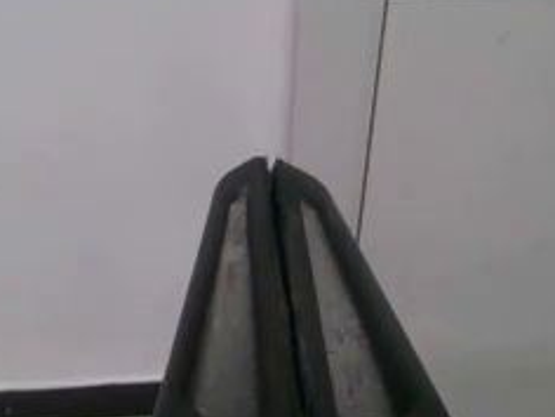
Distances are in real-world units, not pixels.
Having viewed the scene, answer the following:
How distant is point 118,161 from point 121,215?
0.285 ft

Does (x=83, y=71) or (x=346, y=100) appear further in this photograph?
(x=83, y=71)

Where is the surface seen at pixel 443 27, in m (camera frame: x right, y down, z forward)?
(0.120, -0.133, 0.582)

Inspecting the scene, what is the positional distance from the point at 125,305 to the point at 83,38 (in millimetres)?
421

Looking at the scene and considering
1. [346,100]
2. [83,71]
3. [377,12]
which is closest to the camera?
[377,12]

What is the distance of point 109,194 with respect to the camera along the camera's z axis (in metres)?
0.998

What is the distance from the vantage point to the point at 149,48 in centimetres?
88.8

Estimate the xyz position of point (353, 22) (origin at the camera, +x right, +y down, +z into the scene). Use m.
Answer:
(0.059, -0.149, 0.626)

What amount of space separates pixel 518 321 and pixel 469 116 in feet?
0.900

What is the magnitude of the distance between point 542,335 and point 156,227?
0.502 metres

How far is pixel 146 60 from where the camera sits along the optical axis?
89.7 centimetres

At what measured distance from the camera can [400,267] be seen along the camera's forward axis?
725mm

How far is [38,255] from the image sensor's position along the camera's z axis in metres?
1.038

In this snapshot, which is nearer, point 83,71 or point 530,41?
point 530,41

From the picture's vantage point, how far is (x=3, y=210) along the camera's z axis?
0.987 metres

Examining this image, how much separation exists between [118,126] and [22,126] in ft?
0.386

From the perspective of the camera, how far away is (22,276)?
3.466 ft

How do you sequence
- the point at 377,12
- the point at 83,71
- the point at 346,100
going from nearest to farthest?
the point at 377,12 < the point at 346,100 < the point at 83,71

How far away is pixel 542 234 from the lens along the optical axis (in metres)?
0.737

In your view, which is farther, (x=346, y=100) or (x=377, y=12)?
(x=346, y=100)

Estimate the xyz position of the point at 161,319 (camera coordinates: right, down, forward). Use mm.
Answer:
(-175, 163, 1121)

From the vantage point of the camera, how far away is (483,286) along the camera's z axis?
767 mm

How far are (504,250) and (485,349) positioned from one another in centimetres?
14.0
